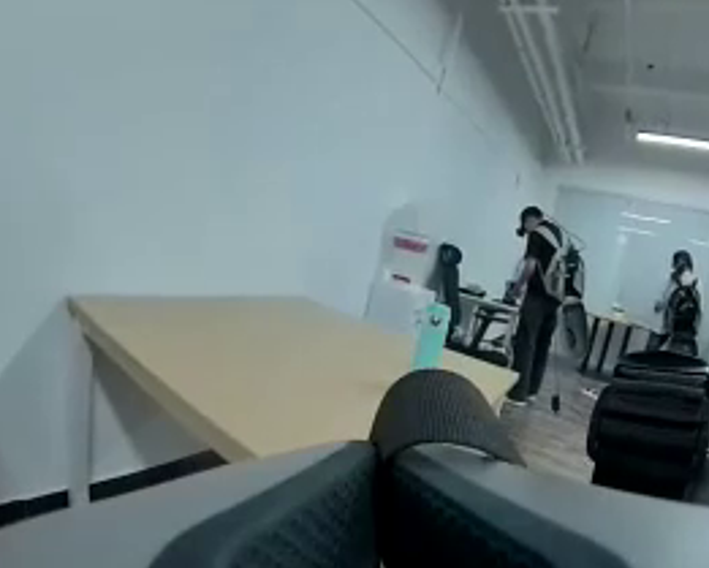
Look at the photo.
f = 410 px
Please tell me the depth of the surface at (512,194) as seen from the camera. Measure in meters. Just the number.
4.43
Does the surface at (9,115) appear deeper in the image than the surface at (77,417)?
No
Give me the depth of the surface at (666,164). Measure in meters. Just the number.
4.59
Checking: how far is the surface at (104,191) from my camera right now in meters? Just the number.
1.11
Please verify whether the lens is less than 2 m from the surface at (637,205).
No
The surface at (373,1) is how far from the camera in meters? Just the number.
1.87
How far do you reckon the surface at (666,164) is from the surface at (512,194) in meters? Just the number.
2.52
